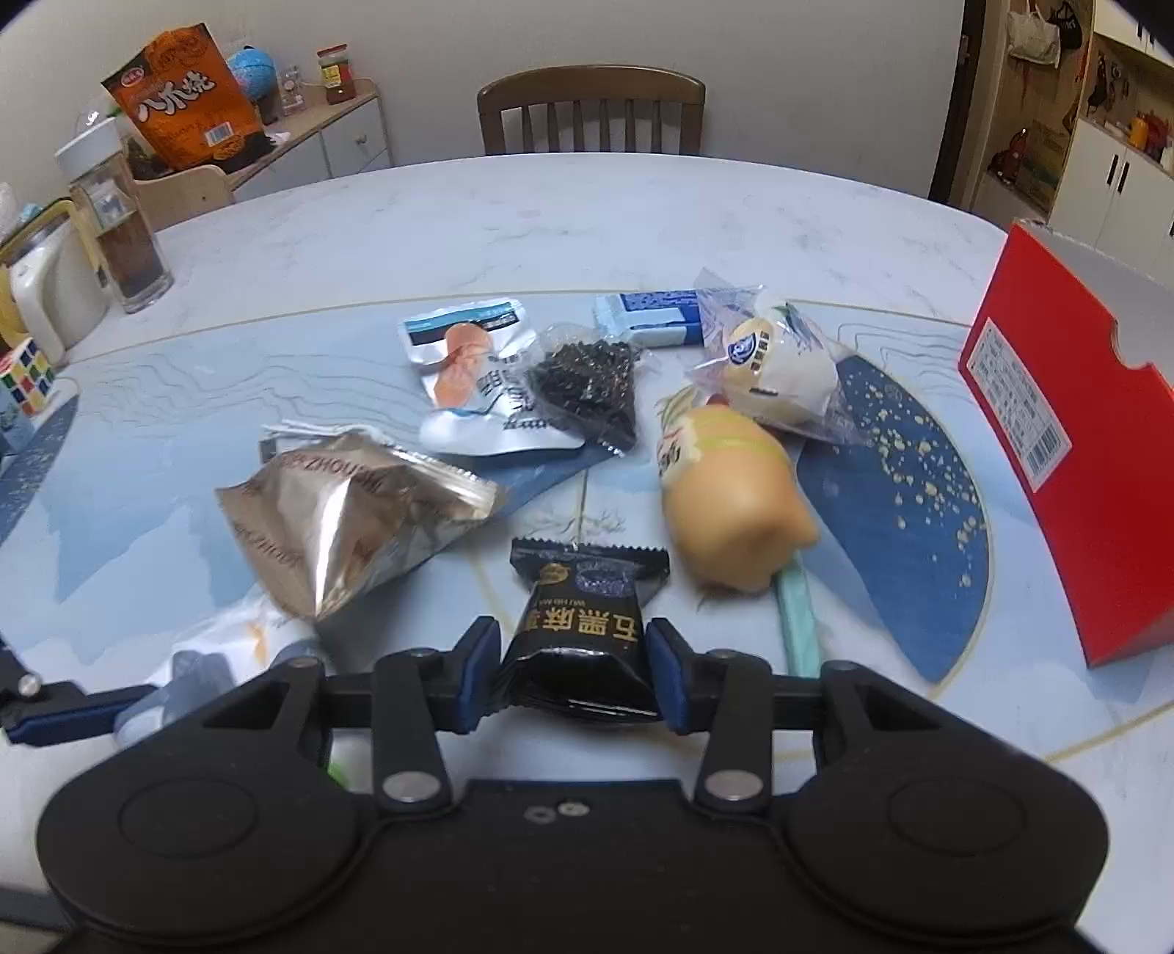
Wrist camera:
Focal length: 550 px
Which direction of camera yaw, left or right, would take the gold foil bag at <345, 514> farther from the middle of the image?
Right
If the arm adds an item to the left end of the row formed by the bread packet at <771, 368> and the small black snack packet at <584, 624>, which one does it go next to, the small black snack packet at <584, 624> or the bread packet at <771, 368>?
The small black snack packet
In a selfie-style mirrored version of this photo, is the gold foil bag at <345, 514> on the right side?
Yes
